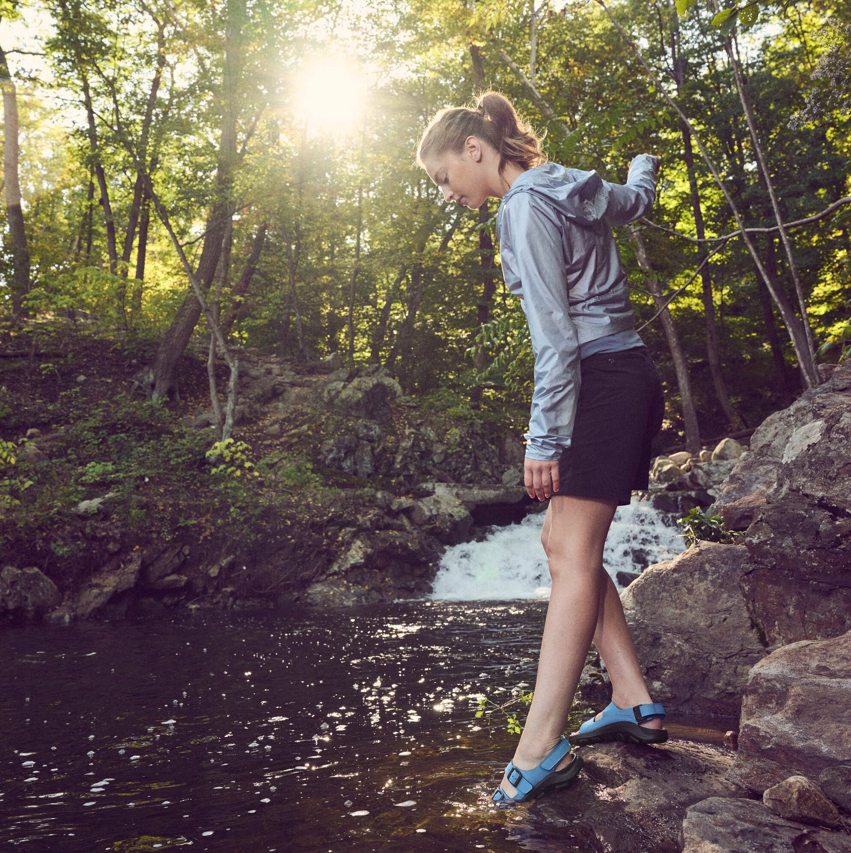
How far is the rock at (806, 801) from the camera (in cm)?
195.6
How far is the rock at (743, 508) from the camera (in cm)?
457.8
